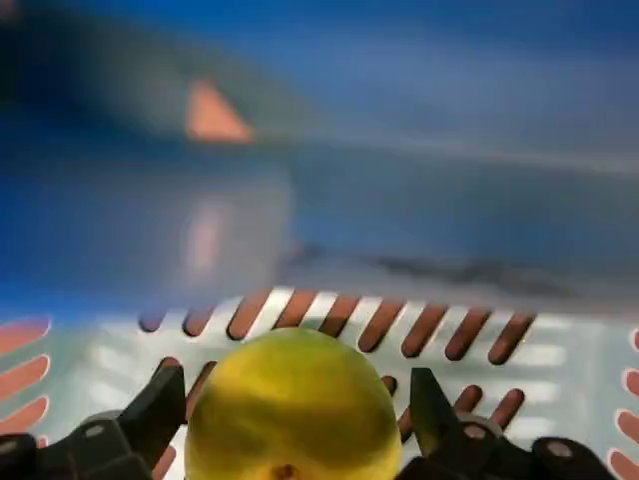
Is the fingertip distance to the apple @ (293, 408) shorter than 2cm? No.
